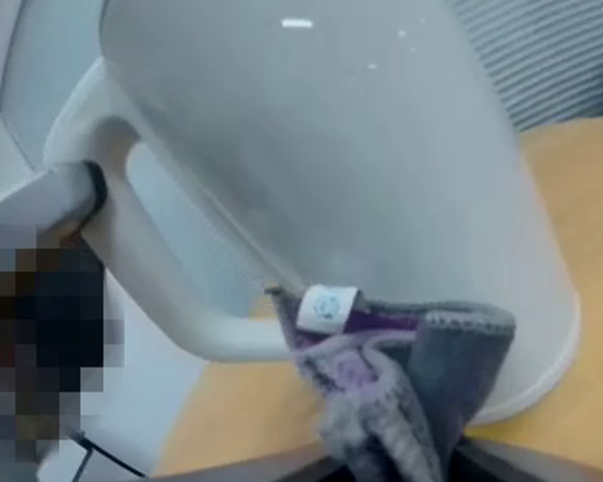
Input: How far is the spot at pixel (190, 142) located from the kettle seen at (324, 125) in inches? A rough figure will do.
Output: 2 inches
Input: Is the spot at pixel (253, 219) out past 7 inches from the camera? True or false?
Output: false
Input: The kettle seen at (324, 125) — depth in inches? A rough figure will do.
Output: 3 inches
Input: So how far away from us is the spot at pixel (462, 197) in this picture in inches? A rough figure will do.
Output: 3 inches
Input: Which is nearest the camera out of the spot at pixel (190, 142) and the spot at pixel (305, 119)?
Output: the spot at pixel (305, 119)
